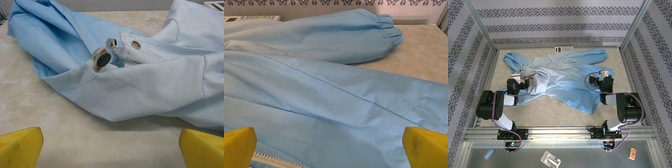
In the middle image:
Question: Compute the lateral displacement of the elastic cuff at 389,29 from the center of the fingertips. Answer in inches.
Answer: 4.8 to the right

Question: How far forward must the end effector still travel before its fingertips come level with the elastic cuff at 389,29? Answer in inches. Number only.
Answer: 9.4

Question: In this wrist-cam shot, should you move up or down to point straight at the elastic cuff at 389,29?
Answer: up

